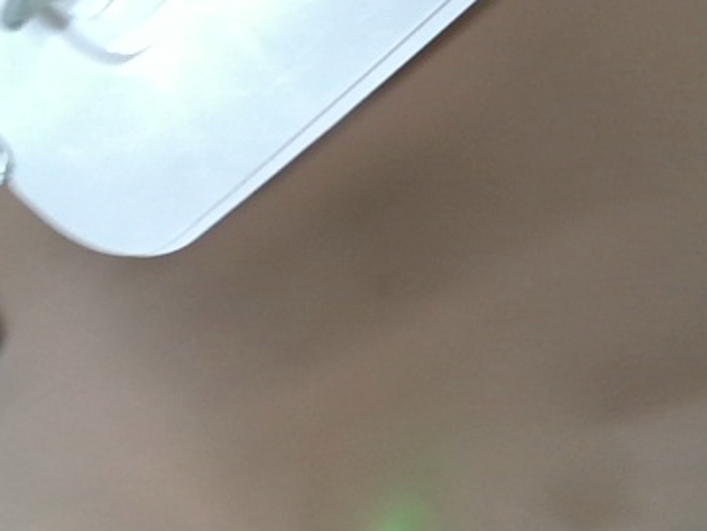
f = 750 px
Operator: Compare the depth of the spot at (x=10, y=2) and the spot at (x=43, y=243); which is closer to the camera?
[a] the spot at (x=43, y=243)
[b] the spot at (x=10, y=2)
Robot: [b]
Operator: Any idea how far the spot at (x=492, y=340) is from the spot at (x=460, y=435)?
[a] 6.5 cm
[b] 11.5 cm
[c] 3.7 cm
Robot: [b]
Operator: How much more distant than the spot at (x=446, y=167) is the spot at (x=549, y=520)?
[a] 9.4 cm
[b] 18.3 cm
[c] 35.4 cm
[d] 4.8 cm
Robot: [b]
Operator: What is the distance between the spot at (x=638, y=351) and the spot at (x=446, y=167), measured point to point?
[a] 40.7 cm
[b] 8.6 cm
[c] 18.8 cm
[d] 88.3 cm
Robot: [c]
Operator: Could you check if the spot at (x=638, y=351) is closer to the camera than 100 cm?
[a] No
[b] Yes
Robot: [b]
